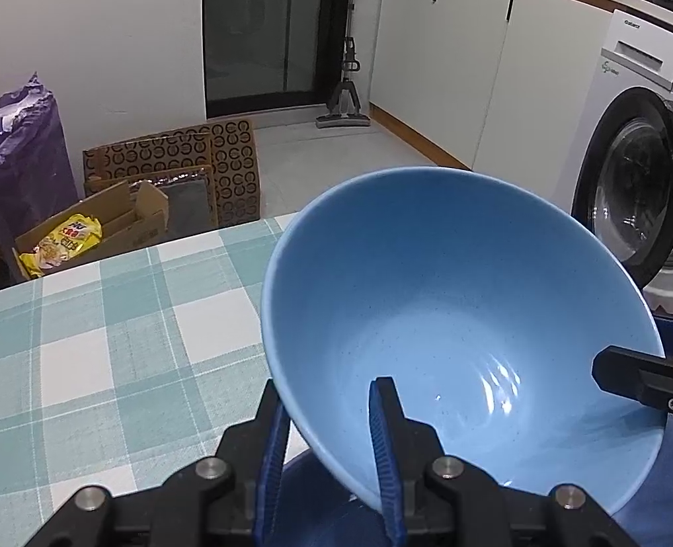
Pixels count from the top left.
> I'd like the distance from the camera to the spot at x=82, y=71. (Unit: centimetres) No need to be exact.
Around 78 centimetres
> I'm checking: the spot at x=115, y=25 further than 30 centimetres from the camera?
Yes
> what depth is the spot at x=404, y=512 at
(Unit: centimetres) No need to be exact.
Around 7 centimetres
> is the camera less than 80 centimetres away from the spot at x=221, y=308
Yes
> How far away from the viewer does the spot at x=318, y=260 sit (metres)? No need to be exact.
Around 0.17 metres
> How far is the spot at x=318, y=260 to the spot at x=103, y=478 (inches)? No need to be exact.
Around 10 inches
